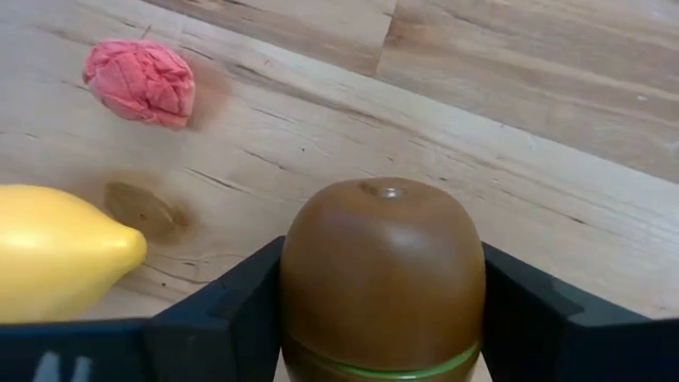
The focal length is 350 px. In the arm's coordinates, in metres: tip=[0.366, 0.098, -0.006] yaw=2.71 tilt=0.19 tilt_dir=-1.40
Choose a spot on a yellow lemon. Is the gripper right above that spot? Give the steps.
Yellow lemon: at (69, 249)
Spot straight below the gripper: (378, 251)
Error right in the image ≈ -0.080 m
Error up in the image ≈ 0.007 m
Image right, in the arm's axes = (cos(yaw), sin(yaw)) = (cos(2.71), sin(2.71)) = (-0.908, 0.418)
Image up, in the arm's axes = (-sin(yaw), cos(yaw)) = (-0.418, -0.908)
Move = error right × image right + error up × image up = -0.080 × (-0.908, 0.418) + 0.007 × (-0.418, -0.908) = (0.070, -0.040) m
Target = tip + move = (0.366, 0.098) + (0.070, -0.040) = (0.436, 0.058) m
Length of the move = √(0.070² + (-0.040)²) = 0.081 m
Lined up (within 0.02 m)? 0.081 ≥ 0.02, so no
